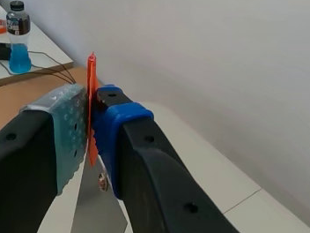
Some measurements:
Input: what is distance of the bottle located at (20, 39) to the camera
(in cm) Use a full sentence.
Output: The distance from the camera to the bottle located at (20, 39) is 100.9 cm.
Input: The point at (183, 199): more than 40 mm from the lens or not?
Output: yes
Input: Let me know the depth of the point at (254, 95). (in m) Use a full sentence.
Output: Along the camera's viewing axis, the point at (254, 95) is 0.692 m out.
